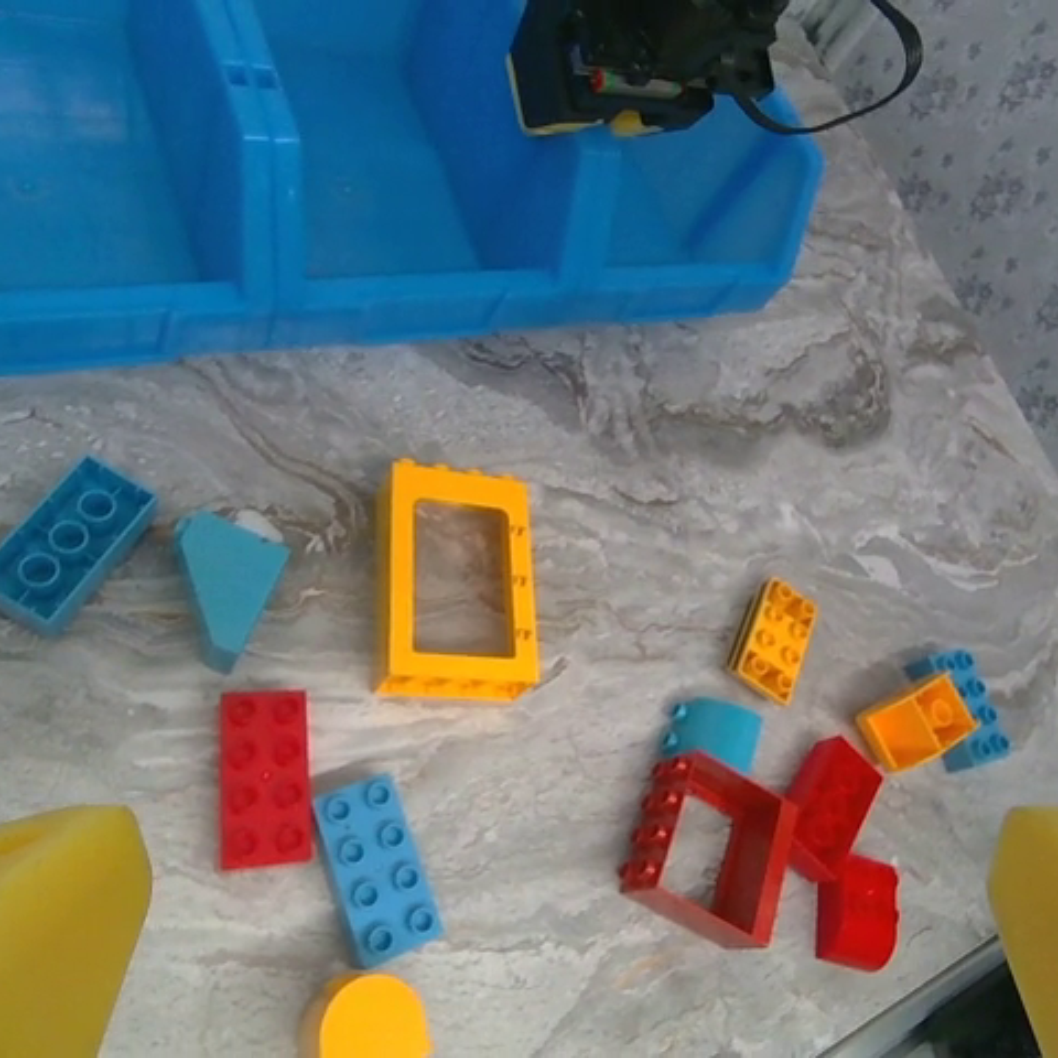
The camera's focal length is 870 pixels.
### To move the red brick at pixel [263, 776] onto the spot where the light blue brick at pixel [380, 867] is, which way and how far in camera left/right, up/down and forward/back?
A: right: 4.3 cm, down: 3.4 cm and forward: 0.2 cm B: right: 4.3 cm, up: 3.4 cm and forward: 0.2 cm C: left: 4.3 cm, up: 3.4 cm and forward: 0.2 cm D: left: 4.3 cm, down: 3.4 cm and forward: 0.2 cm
A

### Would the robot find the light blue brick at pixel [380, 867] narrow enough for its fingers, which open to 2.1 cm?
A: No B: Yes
A

